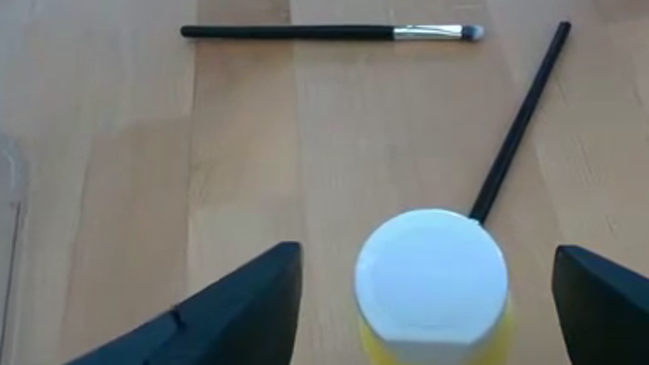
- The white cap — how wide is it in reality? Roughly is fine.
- roughly 26 mm
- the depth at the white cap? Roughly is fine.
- roughly 95 mm
